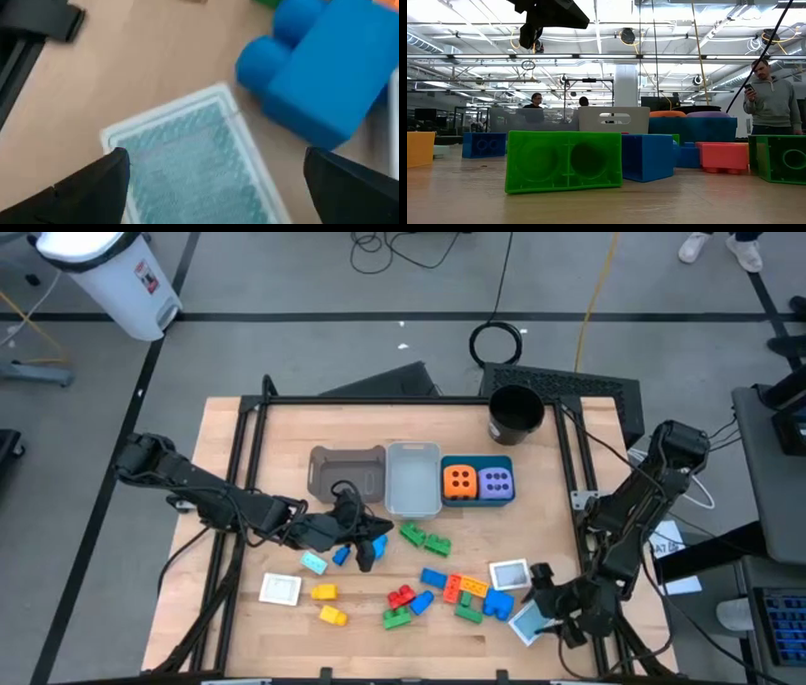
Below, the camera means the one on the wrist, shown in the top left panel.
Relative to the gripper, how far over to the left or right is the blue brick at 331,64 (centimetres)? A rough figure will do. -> 5 right
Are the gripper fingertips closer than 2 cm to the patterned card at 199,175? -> Nope.
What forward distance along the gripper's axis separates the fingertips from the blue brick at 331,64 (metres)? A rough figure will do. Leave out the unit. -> 0.03
